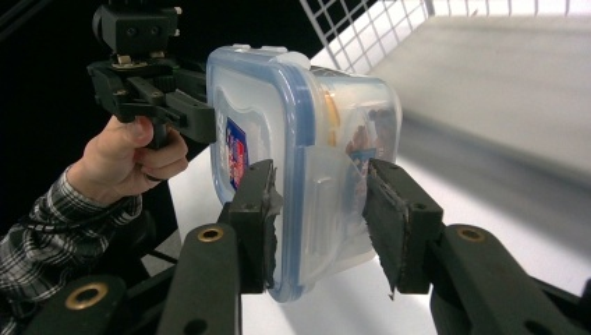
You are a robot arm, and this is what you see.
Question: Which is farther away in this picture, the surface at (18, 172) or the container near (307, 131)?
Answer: surface at (18, 172)

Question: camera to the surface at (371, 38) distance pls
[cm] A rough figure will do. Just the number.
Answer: 46

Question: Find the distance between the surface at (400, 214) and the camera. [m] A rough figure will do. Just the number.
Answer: 0.08

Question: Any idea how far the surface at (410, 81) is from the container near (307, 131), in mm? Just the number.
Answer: 284

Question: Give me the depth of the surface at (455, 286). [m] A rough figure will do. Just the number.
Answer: 0.07

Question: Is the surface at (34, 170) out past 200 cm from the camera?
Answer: No.

